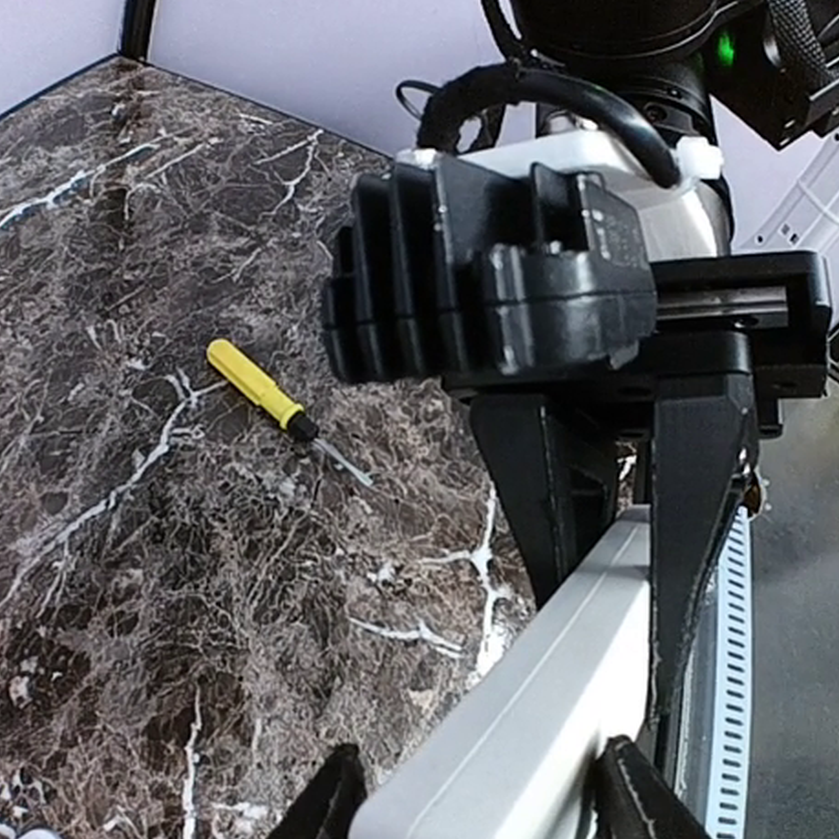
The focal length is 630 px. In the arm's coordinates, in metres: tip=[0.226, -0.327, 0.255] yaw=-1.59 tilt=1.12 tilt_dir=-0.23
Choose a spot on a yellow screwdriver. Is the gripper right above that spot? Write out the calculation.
Yellow screwdriver: pixel (225, 359)
Spot straight below the gripper: (484, 768)
Offset right in the image ≈ -0.087 m
Offset up in the image ≈ 0.270 m
Image right, in the arm's axes = (cos(yaw), sin(yaw)) = (cos(-1.59), sin(-1.59)) = (-0.019, -1.000)
Image up, in the arm's axes = (-sin(yaw), cos(yaw)) = (1.000, -0.019)
Move = offset right × image right + offset up × image up = -0.087 × (-0.019, -1.000) + 0.270 × (1.000, -0.019) = (0.272, 0.082) m
Goal = tip + move = (0.226, -0.327) + (0.272, 0.082) = (0.498, -0.245) m
Distance to move = √(0.272² + 0.082²) = 0.284 m
Lined up (within 0.02 m)? 0.284 ≥ 0.02, so no
